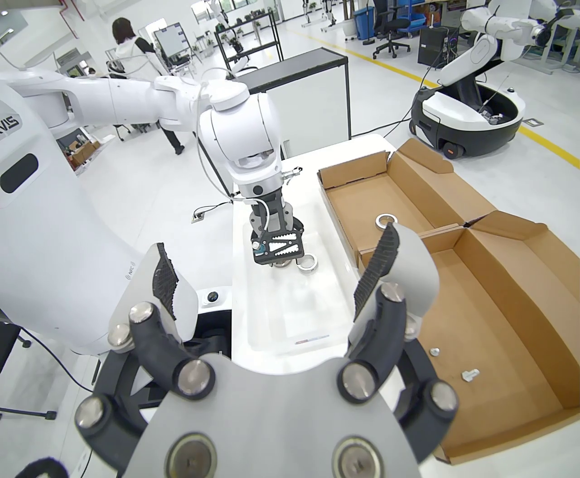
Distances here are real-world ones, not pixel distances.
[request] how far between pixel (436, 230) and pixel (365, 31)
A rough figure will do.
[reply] 5.11 m
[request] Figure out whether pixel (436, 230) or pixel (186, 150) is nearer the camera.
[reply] pixel (436, 230)
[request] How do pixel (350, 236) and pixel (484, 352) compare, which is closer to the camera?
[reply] pixel (484, 352)
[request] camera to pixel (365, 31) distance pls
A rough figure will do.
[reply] 3.78 m
